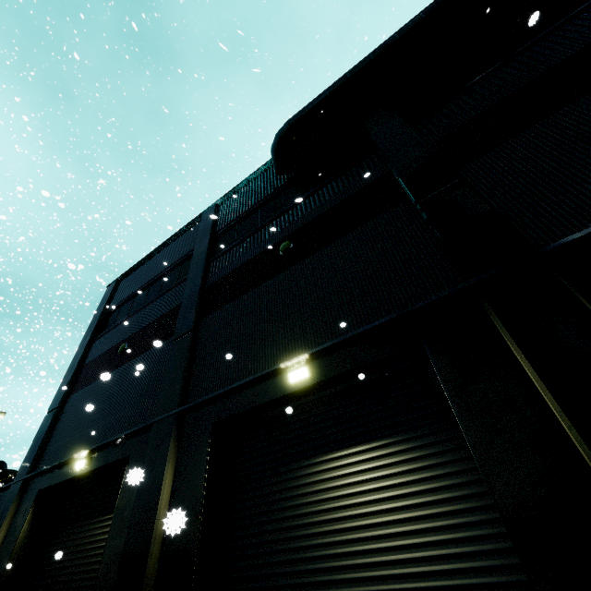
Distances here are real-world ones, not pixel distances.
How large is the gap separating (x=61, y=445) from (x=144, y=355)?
437 cm

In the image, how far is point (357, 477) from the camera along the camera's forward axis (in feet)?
15.4

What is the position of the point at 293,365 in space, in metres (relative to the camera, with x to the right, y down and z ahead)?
(-0.05, 1.43, 6.08)

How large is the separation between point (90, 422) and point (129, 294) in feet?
22.1

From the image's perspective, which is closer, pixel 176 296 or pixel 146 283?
pixel 176 296

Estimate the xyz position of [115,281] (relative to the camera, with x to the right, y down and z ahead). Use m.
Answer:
(-10.35, -0.82, 17.03)

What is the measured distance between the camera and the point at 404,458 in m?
4.46

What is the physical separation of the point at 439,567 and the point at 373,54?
492 inches

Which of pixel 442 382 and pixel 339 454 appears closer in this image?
pixel 442 382

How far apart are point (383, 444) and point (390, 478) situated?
47 centimetres

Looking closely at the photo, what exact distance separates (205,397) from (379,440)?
4076 millimetres

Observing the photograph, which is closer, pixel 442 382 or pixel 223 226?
pixel 442 382

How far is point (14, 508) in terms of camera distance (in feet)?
32.2

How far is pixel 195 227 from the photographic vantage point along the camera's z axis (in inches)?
575

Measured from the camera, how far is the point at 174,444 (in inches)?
271

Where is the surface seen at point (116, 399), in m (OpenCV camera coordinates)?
(-6.01, 3.49, 9.94)

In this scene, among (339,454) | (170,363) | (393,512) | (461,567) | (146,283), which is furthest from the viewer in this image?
(146,283)

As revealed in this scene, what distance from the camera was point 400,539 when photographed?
399 centimetres

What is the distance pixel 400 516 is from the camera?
412 centimetres

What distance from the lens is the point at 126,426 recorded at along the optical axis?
871 cm

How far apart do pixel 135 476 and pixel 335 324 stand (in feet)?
14.8

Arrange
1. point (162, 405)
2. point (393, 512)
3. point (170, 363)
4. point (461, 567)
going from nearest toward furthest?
1. point (461, 567)
2. point (393, 512)
3. point (162, 405)
4. point (170, 363)

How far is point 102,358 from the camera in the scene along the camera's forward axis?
12.6 m
